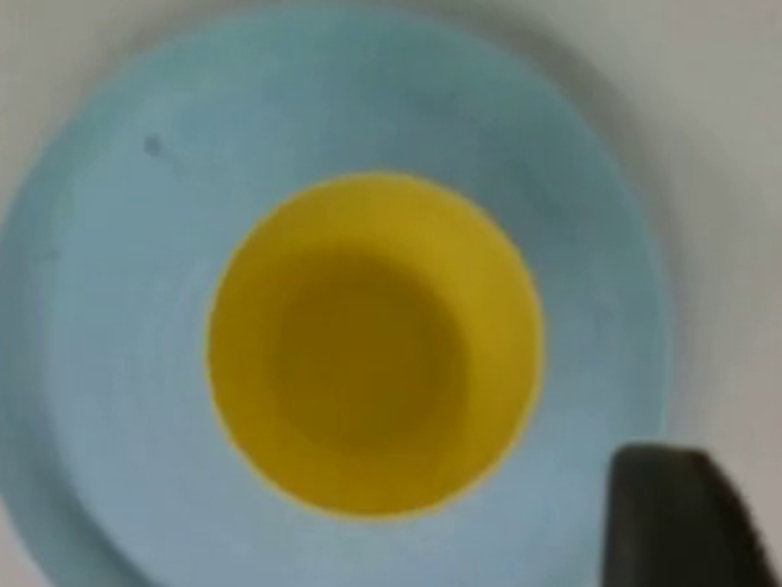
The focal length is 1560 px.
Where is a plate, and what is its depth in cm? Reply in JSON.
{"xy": [89, 367], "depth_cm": 43.0}
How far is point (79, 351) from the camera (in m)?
0.431
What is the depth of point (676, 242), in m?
0.432
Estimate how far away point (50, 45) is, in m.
0.442
